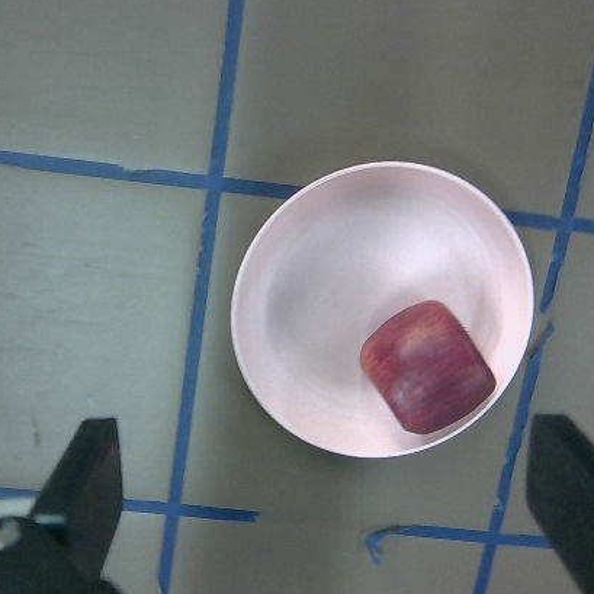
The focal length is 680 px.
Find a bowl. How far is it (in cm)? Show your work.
Position in the image: (379, 238)
Opposite edges: (231, 309), (532, 309)
Size in pixels = 532 − 231 = 301 px
Real size ≈ 19.6 cm
Distance from the camera = focal length × real size ÷ size in pixels = 680 × 19.6 ÷ 301 = 44.3 cm
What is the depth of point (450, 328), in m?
0.405
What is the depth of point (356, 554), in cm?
50.9
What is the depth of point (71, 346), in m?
0.469
